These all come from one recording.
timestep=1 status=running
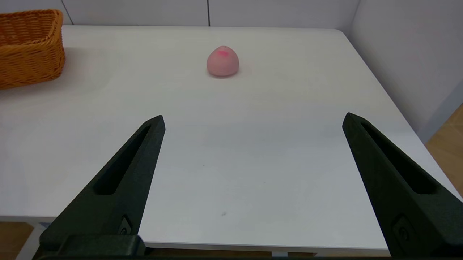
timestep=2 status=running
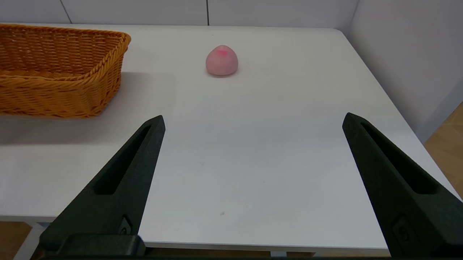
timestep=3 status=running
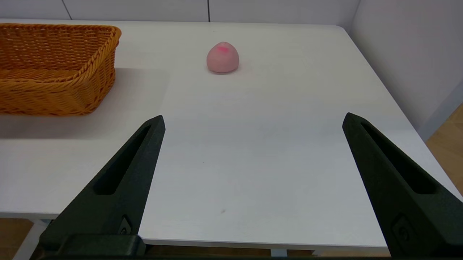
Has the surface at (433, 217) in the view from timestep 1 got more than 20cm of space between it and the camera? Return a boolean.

False

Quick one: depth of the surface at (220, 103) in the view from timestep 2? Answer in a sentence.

Measured from the camera, the surface at (220, 103) in the view from timestep 2 is 41cm away.

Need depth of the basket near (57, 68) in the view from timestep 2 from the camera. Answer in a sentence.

The camera depth at the basket near (57, 68) in the view from timestep 2 is 47cm.

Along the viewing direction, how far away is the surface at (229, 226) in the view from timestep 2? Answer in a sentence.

The camera depth at the surface at (229, 226) in the view from timestep 2 is 25cm.

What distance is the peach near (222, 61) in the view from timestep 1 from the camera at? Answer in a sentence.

From the lens, the peach near (222, 61) in the view from timestep 1 is about 45cm away.

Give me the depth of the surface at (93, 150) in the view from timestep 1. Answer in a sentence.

The surface at (93, 150) in the view from timestep 1 has a depth from the camera of 33cm.

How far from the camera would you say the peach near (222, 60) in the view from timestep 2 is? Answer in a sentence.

The camera depth at the peach near (222, 60) in the view from timestep 2 is 45cm.

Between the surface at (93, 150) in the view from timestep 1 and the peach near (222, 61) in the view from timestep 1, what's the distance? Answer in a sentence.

From the surface at (93, 150) in the view from timestep 1 to the peach near (222, 61) in the view from timestep 1 it is 27cm.

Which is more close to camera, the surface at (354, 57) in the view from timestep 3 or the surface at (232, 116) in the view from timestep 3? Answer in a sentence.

The surface at (354, 57) in the view from timestep 3 and the surface at (232, 116) in the view from timestep 3 differ in depth, and the closer of them is the surface at (232, 116) in the view from timestep 3.

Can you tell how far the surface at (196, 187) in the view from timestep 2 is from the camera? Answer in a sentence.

The camera is separated from the surface at (196, 187) in the view from timestep 2 by 29cm.

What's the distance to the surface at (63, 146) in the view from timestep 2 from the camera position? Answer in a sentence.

The z-distance from the camera to the surface at (63, 146) in the view from timestep 2 is 34cm.

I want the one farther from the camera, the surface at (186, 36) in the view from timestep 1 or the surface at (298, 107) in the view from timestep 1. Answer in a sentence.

For the surface at (186, 36) in the view from timestep 1 versus the surface at (298, 107) in the view from timestep 1, the deeper object is the surface at (186, 36) in the view from timestep 1.

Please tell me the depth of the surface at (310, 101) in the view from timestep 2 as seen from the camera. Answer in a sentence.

Relative to the camera, the surface at (310, 101) in the view from timestep 2 sits at a depth of 41cm.

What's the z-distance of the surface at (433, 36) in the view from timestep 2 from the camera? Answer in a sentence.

The camera sees the surface at (433, 36) in the view from timestep 2 at a depth of 37cm.

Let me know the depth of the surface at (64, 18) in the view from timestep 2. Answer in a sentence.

Seen from the camera, the surface at (64, 18) in the view from timestep 2 lies at a depth of 65cm.

